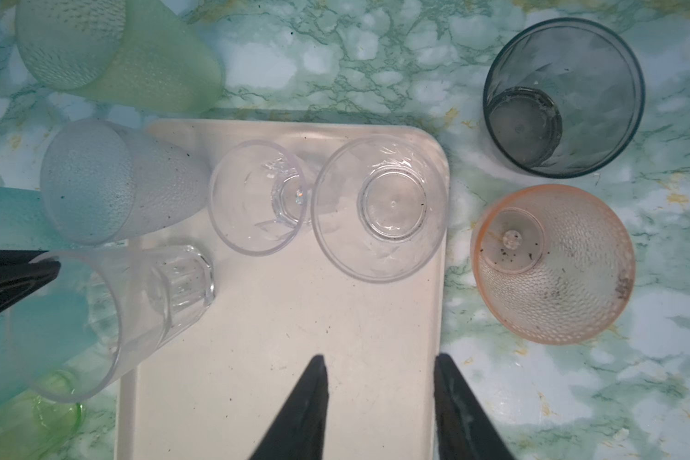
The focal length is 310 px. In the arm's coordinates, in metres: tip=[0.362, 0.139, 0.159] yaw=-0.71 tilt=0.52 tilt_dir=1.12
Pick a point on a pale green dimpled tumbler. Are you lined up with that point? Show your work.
Pale green dimpled tumbler: pixel (76, 58)
Spot straight below the gripper: (403, 270)
Gap right in the image ≈ -0.183 m
Gap up in the image ≈ 0.128 m
Image right, in the arm's axes = (cos(yaw), sin(yaw)) = (cos(-0.71), sin(-0.71)) = (0.758, -0.652)
Image up, in the arm's axes = (-sin(yaw), cos(yaw)) = (0.652, 0.758)
Move = gap right × image right + gap up × image up = -0.183 × (0.758, -0.652) + 0.128 × (0.652, 0.758) = (-0.055, 0.216) m
New position = tip + move = (0.362, 0.139) + (-0.055, 0.216) = (0.307, 0.355) m
Distance to move = √((-0.055)² + 0.216²) = 0.223 m
Lined up (within 0.02 m)? 0.223 ≥ 0.02, so no
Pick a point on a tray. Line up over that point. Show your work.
Tray: pixel (202, 399)
Spot straight below the gripper: (403, 270)
Gap right in the image ≈ -0.175 m
Gap up in the image ≈ -0.108 m
Image right, in the arm's axes = (cos(yaw), sin(yaw)) = (cos(-0.71), sin(-0.71)) = (0.758, -0.652)
Image up, in the arm's axes = (-sin(yaw), cos(yaw)) = (0.652, 0.758)
Move = gap right × image right + gap up × image up = -0.175 × (0.758, -0.652) + (-0.108) × (0.652, 0.758) = (-0.203, 0.032) m
New position = tip + move = (0.362, 0.139) + (-0.203, 0.032) = (0.159, 0.171) m
Distance to move = √((-0.203)² + 0.032²) = 0.206 m
Lined up before the move (within 0.02 m)? 0.206 ≥ 0.02, so no
